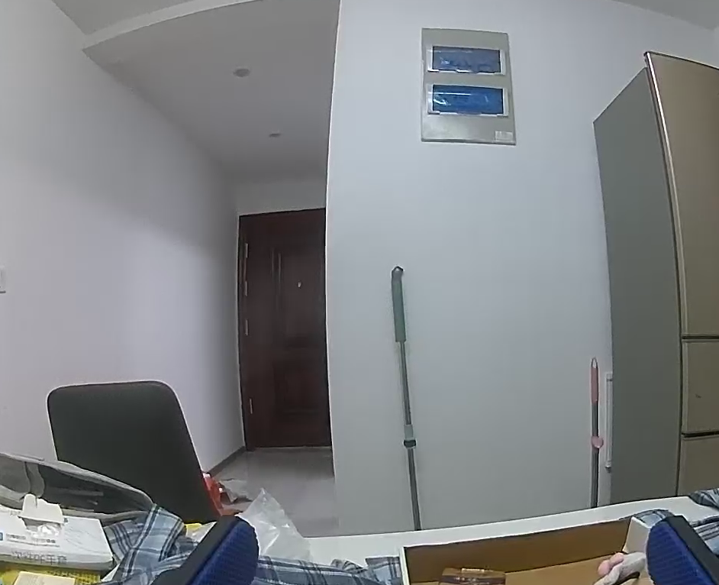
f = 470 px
**Along the viewing direction, how far away is the spot at (198, 431)? No need to be exact.**
~11 feet

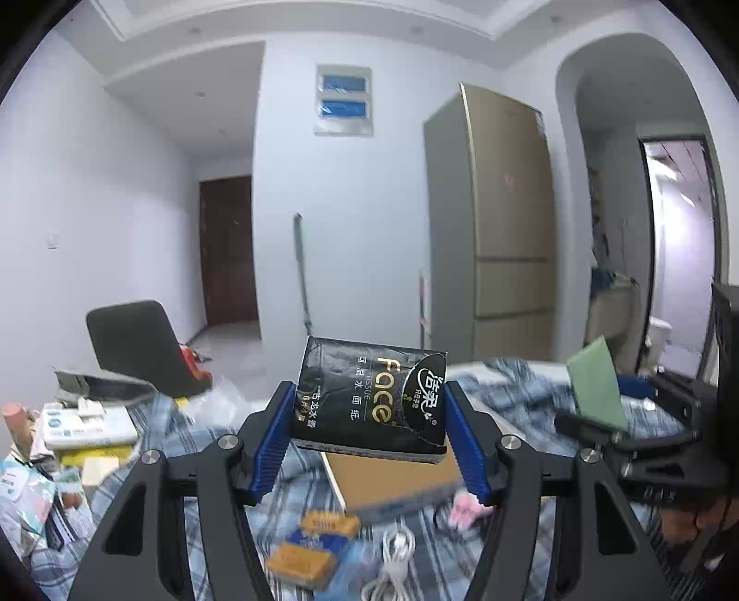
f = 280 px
**Along the viewing direction, how far away is the spot at (541, 287)? No need to be exact.**
~4 feet

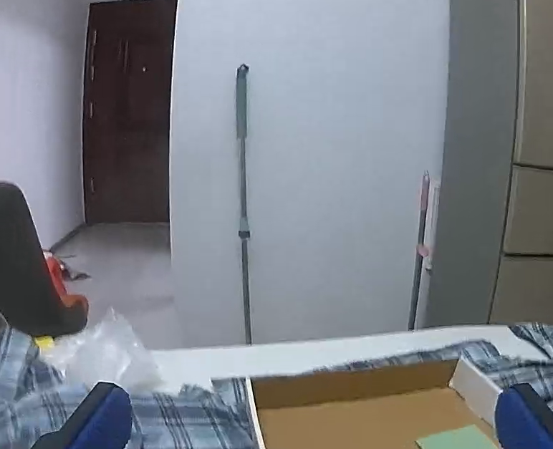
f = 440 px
**Along the viewing direction, how far away is the spot at (501, 253)? No need to be exact.**
~4 feet

